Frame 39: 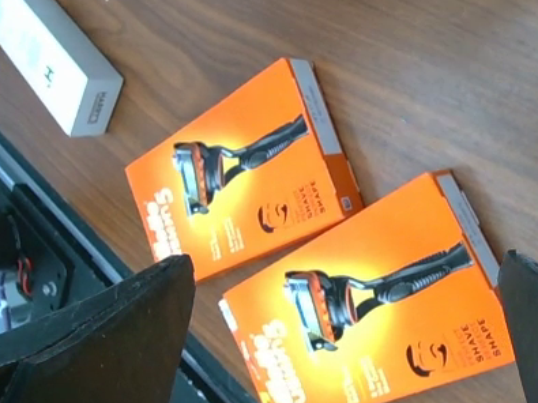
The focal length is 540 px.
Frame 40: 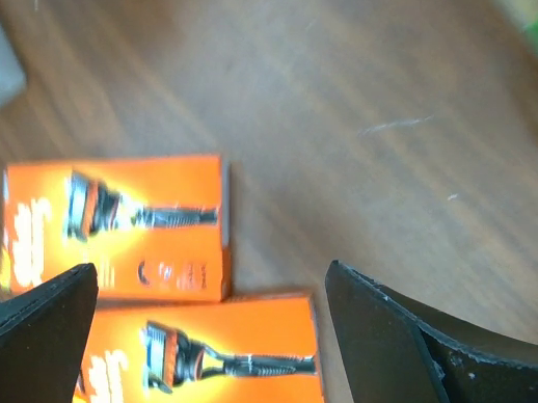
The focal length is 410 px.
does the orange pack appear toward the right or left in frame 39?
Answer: right
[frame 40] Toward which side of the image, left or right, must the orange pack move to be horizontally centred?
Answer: right
